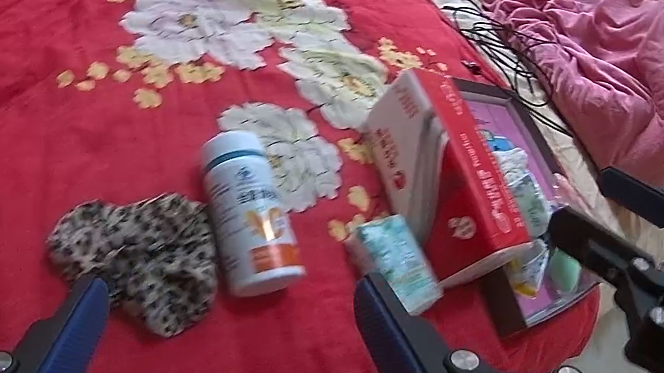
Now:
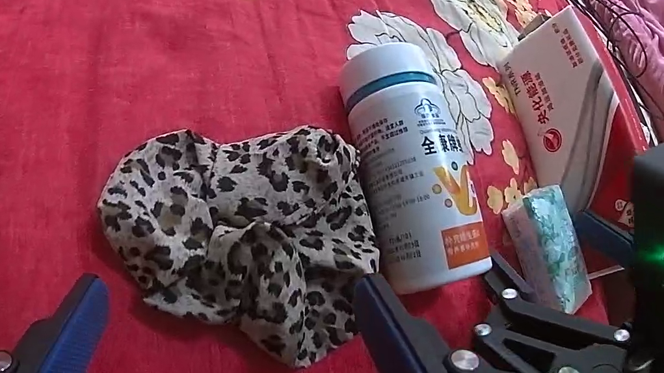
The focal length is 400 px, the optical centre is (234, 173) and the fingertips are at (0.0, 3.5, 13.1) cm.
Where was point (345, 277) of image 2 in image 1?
[192, 281]
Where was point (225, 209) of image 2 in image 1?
[115, 242]
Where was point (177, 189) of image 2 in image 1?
[89, 232]
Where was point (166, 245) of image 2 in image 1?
[80, 260]
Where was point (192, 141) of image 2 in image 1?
[100, 206]
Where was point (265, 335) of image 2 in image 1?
[137, 312]
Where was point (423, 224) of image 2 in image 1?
[238, 247]
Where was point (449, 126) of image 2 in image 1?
[264, 183]
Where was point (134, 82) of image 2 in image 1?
[70, 173]
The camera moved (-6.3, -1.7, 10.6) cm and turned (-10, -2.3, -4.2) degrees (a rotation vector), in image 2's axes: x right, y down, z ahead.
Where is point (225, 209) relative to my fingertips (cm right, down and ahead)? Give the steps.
Same point in image 1: (115, 242)
Lens distortion: too large to triangulate
Depth by eye ≈ 13.9 cm
Right of the camera = (x - centre x) * depth / focal length = (225 - 234) * 13.9 / 400 = -0.3 cm
Down from the camera = (y - centre y) * depth / focal length = (209 - 173) * 13.9 / 400 = 1.3 cm
Offset = (right, down, depth) - fingertips = (-0.3, 1.3, 13.9) - (0.0, 3.5, 13.1) = (-0.3, -2.2, 0.8) cm
Between the fingers? no
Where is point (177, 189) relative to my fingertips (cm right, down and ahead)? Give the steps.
Same point in image 1: (89, 232)
Lens distortion: too large to triangulate
Depth by eye ≈ 13.8 cm
Right of the camera = (x - centre x) * depth / focal length = (177 - 234) * 13.8 / 400 = -2.0 cm
Down from the camera = (y - centre y) * depth / focal length = (189 - 173) * 13.8 / 400 = 0.6 cm
Offset = (right, down, depth) - fingertips = (-2.0, 0.6, 13.8) - (0.0, 3.5, 13.1) = (-2.0, -2.9, 0.7) cm
Between the fingers? no
